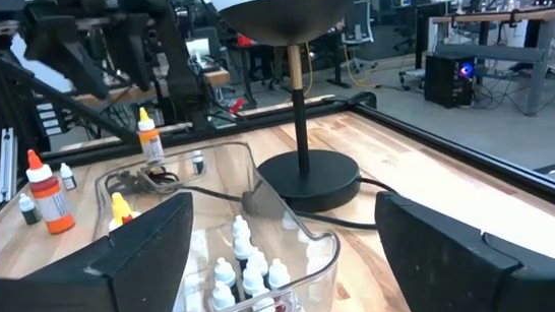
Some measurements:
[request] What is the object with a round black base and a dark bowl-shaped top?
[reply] It looks like a lamp with a dark shade.
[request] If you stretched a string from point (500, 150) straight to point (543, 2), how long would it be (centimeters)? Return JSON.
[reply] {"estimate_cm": 140}
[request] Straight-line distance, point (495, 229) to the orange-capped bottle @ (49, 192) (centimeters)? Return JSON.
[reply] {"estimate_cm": 54}
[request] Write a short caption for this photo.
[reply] Robot gripper over a workbench in a lab
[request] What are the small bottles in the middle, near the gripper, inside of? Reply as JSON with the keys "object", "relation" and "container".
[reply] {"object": "small bottles", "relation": "in", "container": "clear plastic bin"}
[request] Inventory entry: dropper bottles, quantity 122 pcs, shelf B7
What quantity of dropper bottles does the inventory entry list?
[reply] The entry lists 122 pcs of dropper bottles.
